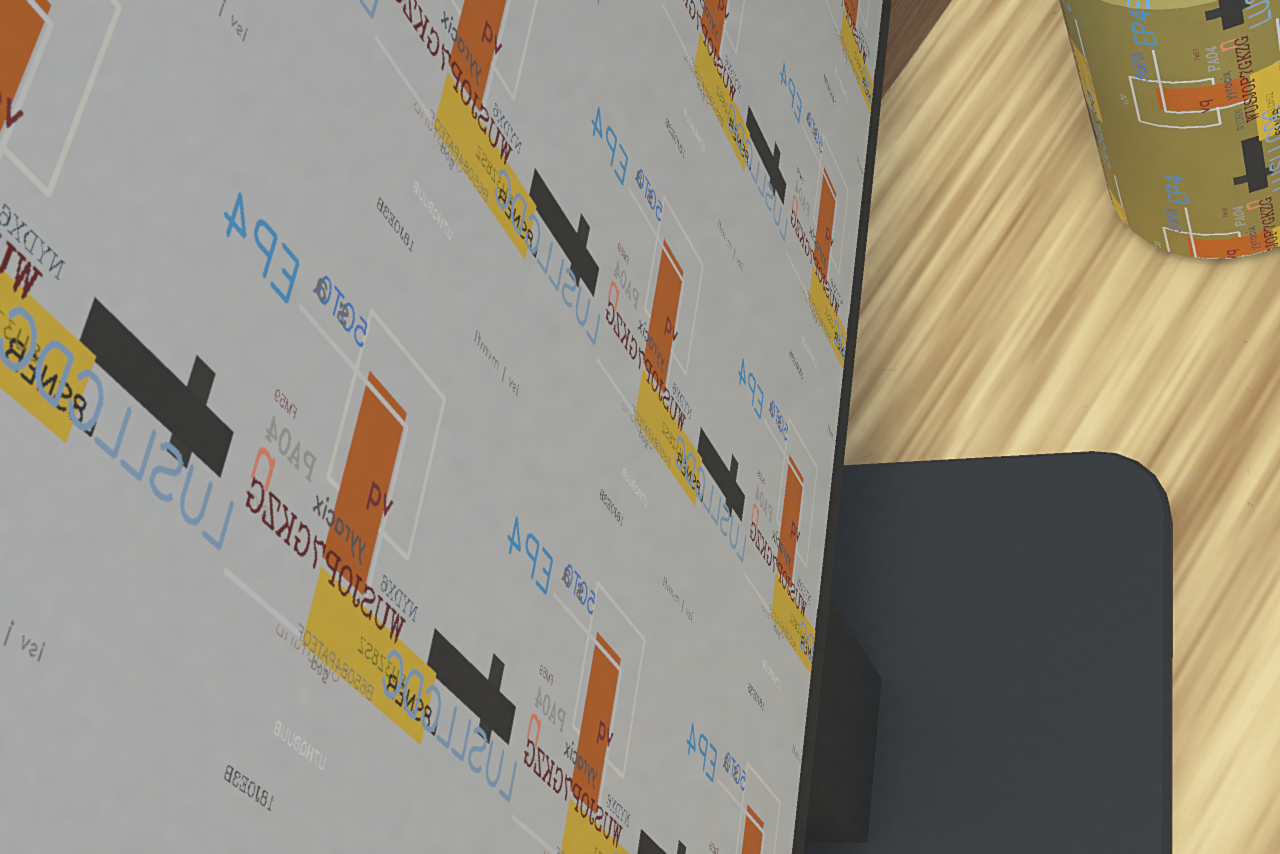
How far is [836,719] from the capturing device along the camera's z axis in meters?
0.556

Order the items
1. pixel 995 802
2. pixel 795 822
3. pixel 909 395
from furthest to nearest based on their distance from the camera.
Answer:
1. pixel 909 395
2. pixel 995 802
3. pixel 795 822

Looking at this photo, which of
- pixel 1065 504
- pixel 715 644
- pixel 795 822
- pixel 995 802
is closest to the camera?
pixel 715 644

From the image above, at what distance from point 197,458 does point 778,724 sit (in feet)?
0.824

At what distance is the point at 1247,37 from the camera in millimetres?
558

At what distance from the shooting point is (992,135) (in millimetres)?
719

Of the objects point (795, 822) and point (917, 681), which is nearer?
point (795, 822)

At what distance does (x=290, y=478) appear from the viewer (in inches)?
10.76

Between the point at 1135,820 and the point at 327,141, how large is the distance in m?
0.365

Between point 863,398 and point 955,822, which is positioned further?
point 863,398

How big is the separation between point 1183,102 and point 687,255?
22.6 centimetres

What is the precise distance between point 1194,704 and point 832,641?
0.116 meters

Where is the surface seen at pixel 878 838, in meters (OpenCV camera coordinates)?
(0.074, 0.127, 0.578)

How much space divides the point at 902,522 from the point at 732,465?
0.632ft

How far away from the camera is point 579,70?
38.2 cm

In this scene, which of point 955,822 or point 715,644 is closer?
point 715,644

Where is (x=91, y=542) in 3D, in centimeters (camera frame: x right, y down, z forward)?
(-6.8, 1.4, 23.1)

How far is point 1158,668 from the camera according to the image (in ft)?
1.883

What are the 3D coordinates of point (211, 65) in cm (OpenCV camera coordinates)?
(-6.0, -5.1, 26.1)

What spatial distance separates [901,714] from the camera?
597 millimetres

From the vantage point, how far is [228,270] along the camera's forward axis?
26.2cm

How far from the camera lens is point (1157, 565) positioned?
59.2cm

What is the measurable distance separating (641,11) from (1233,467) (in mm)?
294
